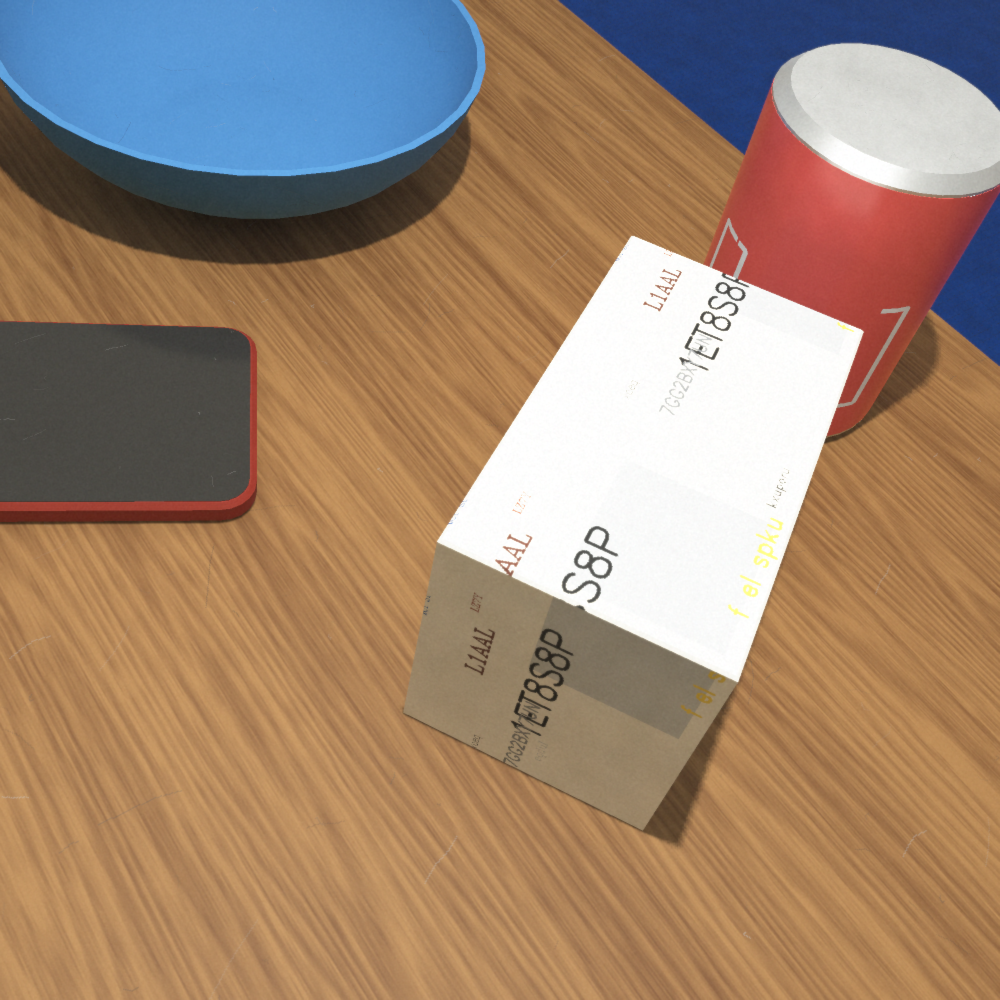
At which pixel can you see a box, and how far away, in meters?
(629, 531), 0.258 meters

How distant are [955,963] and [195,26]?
43.7 centimetres

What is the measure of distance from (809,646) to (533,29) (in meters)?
0.343

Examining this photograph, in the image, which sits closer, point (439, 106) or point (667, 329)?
point (667, 329)

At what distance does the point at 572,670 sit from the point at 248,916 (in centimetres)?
9.6

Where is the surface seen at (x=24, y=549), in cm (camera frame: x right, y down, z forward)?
(-13.4, 1.4, 32.1)

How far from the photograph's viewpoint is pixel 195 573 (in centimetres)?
32.5

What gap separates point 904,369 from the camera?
43.2 cm

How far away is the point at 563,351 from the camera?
0.955ft

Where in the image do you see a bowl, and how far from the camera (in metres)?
(244, 94), 0.467 metres

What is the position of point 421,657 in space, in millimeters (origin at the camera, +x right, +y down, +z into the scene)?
(-19, 39, 284)

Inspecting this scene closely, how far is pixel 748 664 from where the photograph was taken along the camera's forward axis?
0.336 m

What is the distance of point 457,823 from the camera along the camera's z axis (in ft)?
0.956

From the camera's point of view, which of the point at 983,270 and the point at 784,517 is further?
the point at 983,270

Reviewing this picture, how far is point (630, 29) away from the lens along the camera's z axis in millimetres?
2357

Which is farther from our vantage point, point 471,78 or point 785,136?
point 471,78

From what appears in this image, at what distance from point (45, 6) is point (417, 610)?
0.282 m

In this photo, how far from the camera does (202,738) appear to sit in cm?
29.5

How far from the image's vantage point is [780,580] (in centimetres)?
35.8
